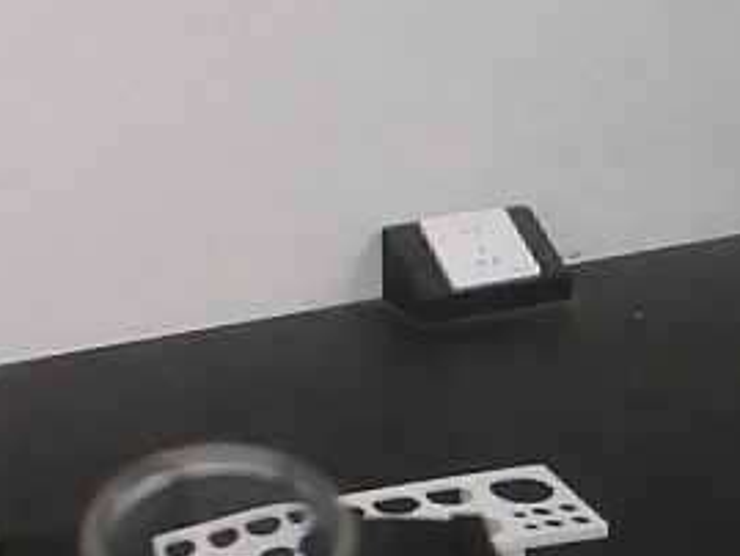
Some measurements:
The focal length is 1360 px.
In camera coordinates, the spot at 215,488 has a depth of 113 millimeters.
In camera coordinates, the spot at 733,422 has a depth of 976 millimeters.
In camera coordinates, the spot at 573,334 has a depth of 1151 millimeters.
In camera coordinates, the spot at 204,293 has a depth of 1203 millimeters.
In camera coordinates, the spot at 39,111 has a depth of 1101 millimeters.
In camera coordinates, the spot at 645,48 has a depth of 1309 millimeters.
